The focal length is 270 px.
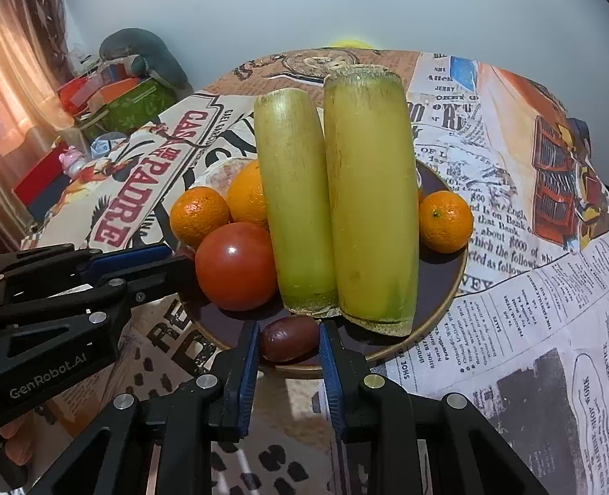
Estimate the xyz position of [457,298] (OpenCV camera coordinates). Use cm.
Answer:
(8.8, 2.8, 13.9)

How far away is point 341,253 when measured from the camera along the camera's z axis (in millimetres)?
112

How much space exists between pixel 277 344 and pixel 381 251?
0.057m

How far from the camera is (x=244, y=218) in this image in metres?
0.158

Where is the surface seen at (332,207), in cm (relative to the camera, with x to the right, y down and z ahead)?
(1.2, -1.7, 11.4)

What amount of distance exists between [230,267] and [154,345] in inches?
3.26

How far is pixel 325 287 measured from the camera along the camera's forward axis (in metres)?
0.122

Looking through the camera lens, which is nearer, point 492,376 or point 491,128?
point 492,376

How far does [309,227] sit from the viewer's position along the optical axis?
0.396 ft

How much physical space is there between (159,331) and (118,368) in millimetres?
42

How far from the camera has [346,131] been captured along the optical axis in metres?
0.099

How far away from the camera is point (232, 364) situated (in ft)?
0.274

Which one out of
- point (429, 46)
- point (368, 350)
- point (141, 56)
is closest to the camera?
point (368, 350)

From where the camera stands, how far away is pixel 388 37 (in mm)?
872

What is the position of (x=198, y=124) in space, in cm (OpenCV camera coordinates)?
(-14.9, -17.9, 34.7)

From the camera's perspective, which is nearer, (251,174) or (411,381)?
(411,381)

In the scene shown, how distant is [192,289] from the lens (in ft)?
0.525

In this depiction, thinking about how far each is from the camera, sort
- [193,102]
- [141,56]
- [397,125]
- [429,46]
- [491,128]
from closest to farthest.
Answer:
[397,125] < [491,128] < [193,102] < [429,46] < [141,56]

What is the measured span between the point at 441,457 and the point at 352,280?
0.242 ft

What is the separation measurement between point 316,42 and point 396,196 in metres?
1.250

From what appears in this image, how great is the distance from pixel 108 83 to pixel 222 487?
62.39 inches

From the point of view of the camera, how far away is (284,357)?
0.367ft

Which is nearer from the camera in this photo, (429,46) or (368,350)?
(368,350)
